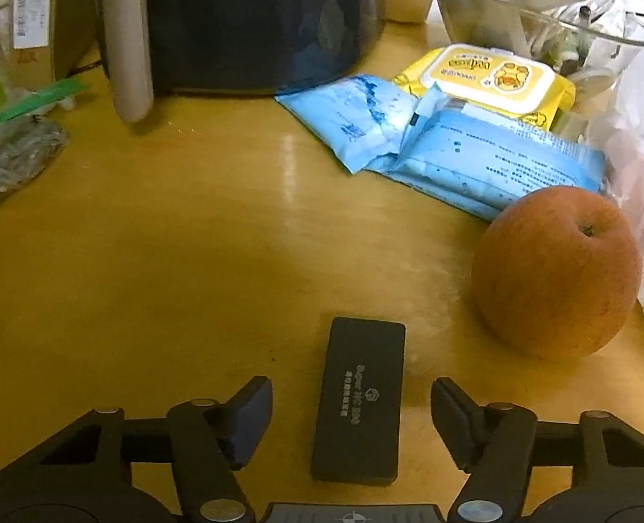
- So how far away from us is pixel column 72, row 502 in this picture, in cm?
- approximately 4.9 cm
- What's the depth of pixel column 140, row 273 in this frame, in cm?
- approximately 22.4 cm
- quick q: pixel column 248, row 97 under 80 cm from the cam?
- yep
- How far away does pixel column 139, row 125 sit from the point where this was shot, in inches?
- approximately 12.8 in
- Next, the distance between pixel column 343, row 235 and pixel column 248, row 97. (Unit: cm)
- approximately 17.8 cm
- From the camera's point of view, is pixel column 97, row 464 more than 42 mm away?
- yep
